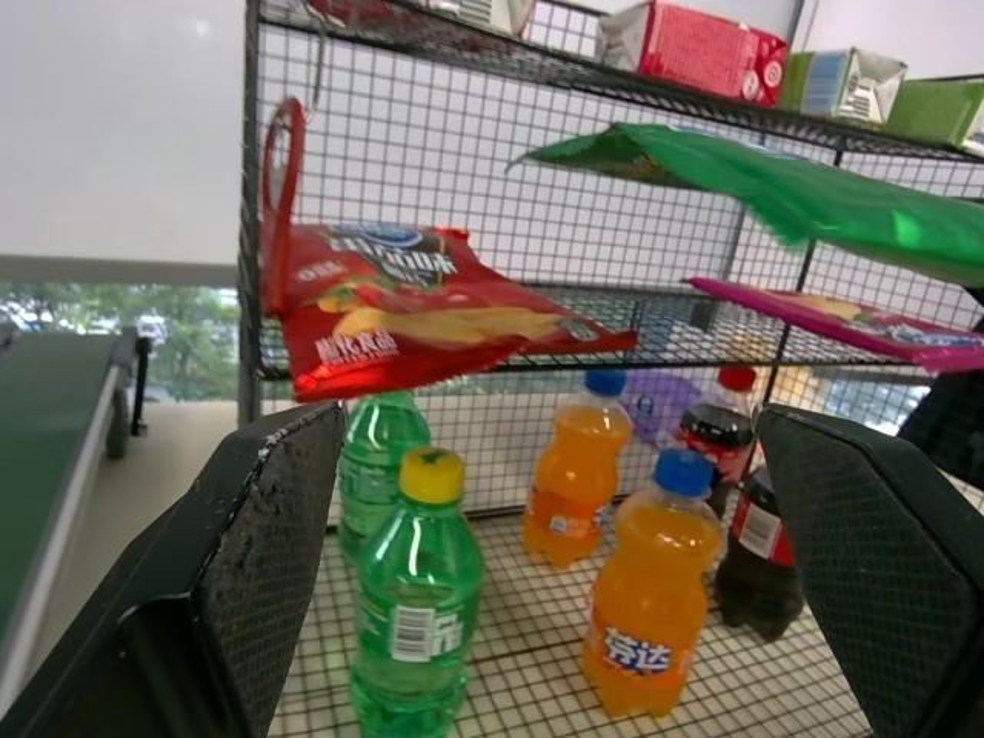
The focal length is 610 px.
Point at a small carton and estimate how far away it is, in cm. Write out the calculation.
Position in the image: (715, 54)
Opposite edges: (599, 23), (783, 72)
Span in the image = √((783 − 599)² + (72 − 23)²) = 190 px
True span ≈ 11.9 cm
Distance from the camera = focal length × true span / span in the image = 610 × 11.9 / 190 = 38.2 cm
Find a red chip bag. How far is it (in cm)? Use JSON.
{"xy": [385, 306], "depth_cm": 26.2}
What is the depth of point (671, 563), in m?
0.32
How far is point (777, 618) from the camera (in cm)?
40.5
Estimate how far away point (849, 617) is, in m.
0.08
